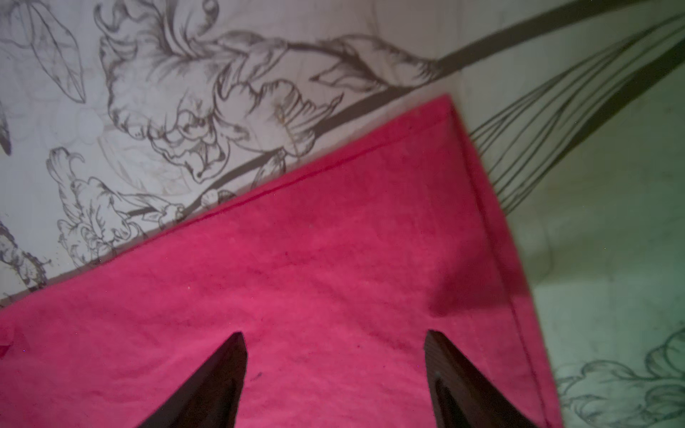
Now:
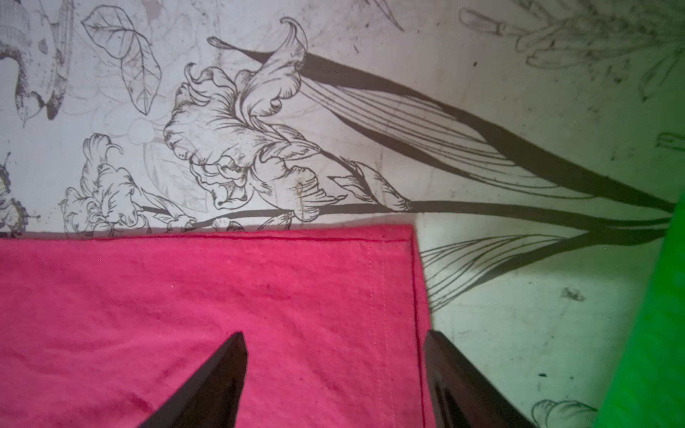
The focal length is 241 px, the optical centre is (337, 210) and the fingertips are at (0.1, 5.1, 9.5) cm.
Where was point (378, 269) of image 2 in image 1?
[415, 178]
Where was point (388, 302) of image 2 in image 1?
[441, 220]
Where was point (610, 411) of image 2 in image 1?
out of view
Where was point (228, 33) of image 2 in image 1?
out of view
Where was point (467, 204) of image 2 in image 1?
[529, 23]
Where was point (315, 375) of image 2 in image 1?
[373, 337]
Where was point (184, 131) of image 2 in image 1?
[128, 102]
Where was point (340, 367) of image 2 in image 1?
[400, 321]
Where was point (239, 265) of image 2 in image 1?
[245, 239]
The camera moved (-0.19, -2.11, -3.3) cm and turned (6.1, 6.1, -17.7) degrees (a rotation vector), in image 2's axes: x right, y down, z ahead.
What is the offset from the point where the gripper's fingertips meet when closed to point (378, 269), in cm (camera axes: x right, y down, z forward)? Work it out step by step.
In image 1: (415, 178)
Lens distortion: small, but non-square pixels can throw off triangulation
Depth by eye ≈ 12.3 cm
Right of the camera ≈ 2.1 cm
Down from the camera ≈ 2.8 cm
Offset = (right, down, depth) - fingertips = (2.1, 2.8, 12.3) - (0.1, 5.1, 9.5) = (2.0, -2.3, 2.8) cm
Between the fingers? no
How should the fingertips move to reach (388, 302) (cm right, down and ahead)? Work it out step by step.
In image 1: (441, 220)
Lens distortion: small, but non-square pixels can throw off triangulation
Depth by eye ≈ 12.4 cm
Right of the camera ≈ 2.7 cm
Down from the camera ≈ 4.4 cm
Offset = (right, down, depth) - fingertips = (2.7, 4.4, 12.4) - (0.1, 5.1, 9.5) = (2.6, -0.7, 2.9) cm
Between the fingers? no
